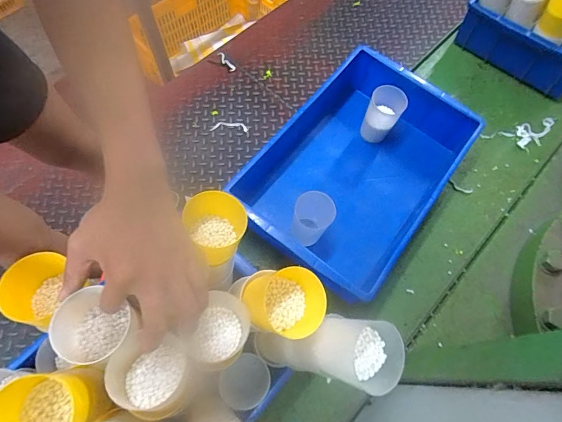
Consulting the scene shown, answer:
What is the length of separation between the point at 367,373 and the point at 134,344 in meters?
0.215

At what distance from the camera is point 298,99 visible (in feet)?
4.230

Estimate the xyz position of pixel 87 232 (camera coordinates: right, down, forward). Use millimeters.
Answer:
(-160, 18, 308)

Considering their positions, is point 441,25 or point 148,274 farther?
point 441,25

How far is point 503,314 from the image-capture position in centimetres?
57.2

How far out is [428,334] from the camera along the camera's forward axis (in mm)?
570

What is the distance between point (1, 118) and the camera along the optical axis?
528 mm

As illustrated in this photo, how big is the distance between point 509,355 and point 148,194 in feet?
1.039

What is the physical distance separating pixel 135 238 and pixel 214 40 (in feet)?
5.784

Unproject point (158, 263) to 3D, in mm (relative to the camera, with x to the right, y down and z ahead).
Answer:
(-102, 44, 309)

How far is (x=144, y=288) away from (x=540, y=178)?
2.368 feet

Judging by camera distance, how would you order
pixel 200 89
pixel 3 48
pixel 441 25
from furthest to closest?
pixel 441 25 > pixel 200 89 > pixel 3 48

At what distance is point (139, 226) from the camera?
11.94 inches

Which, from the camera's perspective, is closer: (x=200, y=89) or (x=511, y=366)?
(x=511, y=366)

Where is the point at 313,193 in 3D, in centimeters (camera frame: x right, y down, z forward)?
(5.1, -2.8, 56.0)

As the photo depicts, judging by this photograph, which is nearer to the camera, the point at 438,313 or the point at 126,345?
the point at 126,345

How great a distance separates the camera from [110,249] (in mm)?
296

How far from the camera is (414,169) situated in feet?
2.178

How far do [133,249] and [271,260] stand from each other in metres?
0.344

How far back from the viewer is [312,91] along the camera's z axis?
1.307 metres

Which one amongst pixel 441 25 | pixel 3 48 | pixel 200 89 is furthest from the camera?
pixel 441 25

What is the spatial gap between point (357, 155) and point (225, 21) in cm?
162.3

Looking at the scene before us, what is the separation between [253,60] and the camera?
4.510 ft
